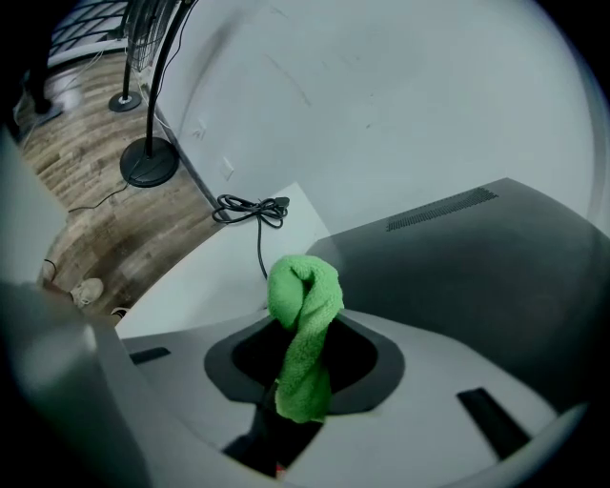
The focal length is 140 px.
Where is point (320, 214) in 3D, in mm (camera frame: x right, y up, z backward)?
(65, 106, -599)

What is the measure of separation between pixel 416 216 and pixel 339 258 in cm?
15.8

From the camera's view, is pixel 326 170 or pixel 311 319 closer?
pixel 311 319

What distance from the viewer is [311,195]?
567 millimetres

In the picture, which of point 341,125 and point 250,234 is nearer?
point 250,234

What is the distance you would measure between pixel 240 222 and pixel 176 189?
94.9 cm

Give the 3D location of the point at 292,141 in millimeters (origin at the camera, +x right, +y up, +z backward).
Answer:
(-48, 364, -469)

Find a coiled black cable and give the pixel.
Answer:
(253, 208)

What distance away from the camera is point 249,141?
0.531 m

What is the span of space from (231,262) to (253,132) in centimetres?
56.1

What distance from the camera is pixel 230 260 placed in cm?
23.6

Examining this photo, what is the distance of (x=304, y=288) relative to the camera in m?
0.088

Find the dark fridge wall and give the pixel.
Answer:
[477,277]

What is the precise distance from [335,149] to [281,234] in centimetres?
34.4

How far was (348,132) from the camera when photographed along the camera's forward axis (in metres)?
0.382

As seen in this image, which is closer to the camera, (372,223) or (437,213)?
(437,213)

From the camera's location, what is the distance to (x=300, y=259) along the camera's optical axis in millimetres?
86

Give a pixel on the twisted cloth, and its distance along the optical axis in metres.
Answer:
[306,324], 0.076 metres

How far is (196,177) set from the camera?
819 millimetres

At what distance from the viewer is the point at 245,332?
0.062 metres
